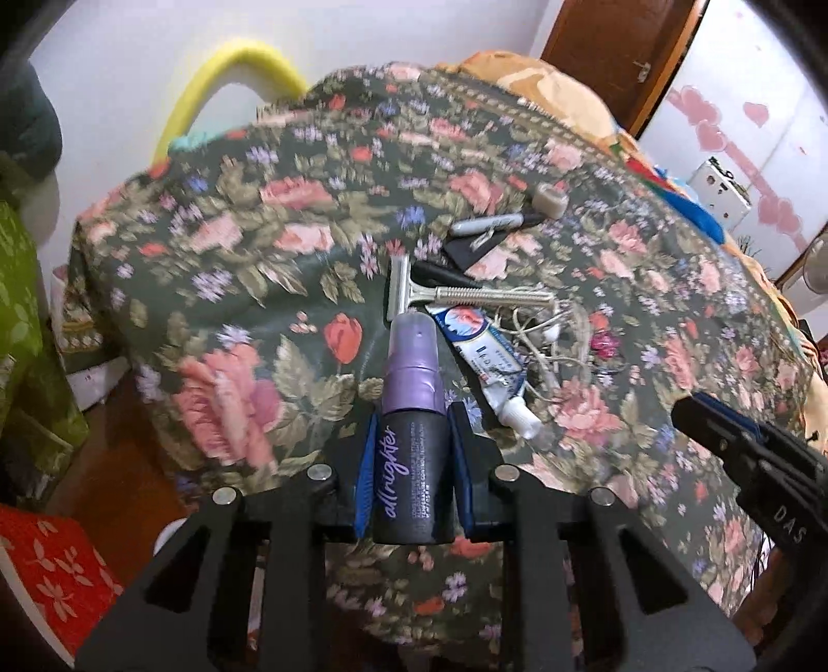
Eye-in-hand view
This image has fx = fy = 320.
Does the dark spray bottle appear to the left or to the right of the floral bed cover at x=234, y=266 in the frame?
right
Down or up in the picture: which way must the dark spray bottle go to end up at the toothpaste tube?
up
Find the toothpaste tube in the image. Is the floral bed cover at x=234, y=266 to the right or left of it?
left
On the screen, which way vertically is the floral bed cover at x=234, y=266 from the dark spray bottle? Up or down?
up
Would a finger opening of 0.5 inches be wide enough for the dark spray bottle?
no
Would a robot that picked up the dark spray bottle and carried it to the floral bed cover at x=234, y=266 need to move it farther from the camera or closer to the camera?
farther
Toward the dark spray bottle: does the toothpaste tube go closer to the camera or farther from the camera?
closer
